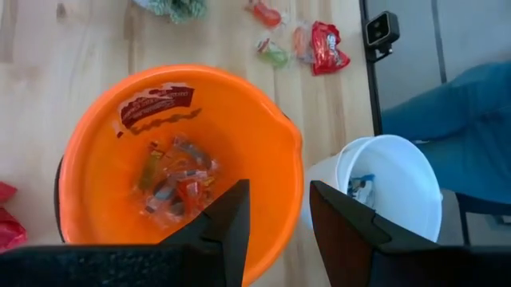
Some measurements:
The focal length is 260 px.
Prompt: If the arm swaps the places of the small red packet near (8, 190) and the red candy packet near (332, 60), which way does the small red packet near (8, 190) travel in the image, right or left?
Response: right

Prompt: If you stuck a marker halfway between the red candy packet near (332, 60) and the small red packet near (8, 190), which side of the marker would the red candy packet near (332, 60) be on, right or left?
Response: right

Prompt: With a dark bar growing down from the image's top, would the red candy packet near (332, 60) stay uncovered longer than the small red packet near (8, 190)?
Response: no

